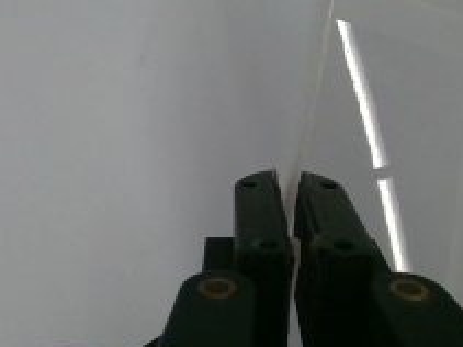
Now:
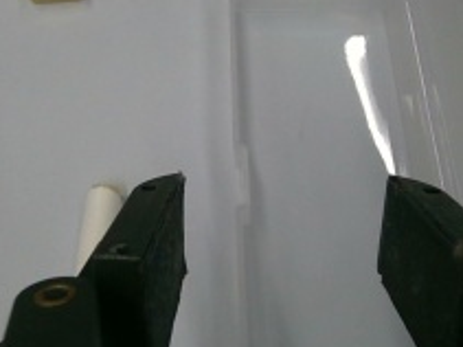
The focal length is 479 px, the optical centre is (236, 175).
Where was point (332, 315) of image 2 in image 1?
[151, 255]
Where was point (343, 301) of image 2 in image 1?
[165, 241]
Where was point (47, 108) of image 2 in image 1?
out of view
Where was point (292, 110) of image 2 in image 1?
[128, 24]
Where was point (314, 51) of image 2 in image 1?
out of view
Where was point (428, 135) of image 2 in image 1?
[280, 61]
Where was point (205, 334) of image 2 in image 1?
[4, 277]
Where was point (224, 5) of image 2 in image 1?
out of view
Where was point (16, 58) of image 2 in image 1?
out of view
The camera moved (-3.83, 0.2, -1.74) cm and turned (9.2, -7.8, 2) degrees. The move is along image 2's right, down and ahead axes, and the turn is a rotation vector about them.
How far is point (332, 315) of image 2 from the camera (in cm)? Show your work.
In image 1: (151, 255)
Lens distortion: small
With the camera's turn undone = (151, 255) rotated by (-9.2, 7.8, -2) degrees = (219, 337)
Disparity in x = 219 − 332 = -113 px
Pixels from centre = 219 − 236 = -17 px
Depth = (focal length × move right − pixels from centre × move ahead) / disparity = (479 × (-3.83) − (-17) × (-1.74)) / (-113) = (-1834.57 − 29.58) / (-113) = -1864.15 / (-113) = 16.5 cm
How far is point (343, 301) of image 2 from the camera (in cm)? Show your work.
In image 1: (165, 241)
Lens distortion: small
With the camera's turn undone = (165, 241) rotated by (-9.2, 7.8, -2) degrees = (233, 322)
Disparity in x = 233 − 343 = -110 px
Pixels from centre = 233 − 236 = -3 px
Depth = (focal length × move right − pixels from centre × move ahead) / disparity = (479 × (-3.83) − (-3) × (-1.74)) / (-110) = (-1834.57 − 5.22) / (-110) = -1839.79 / (-110) = 16.7 cm
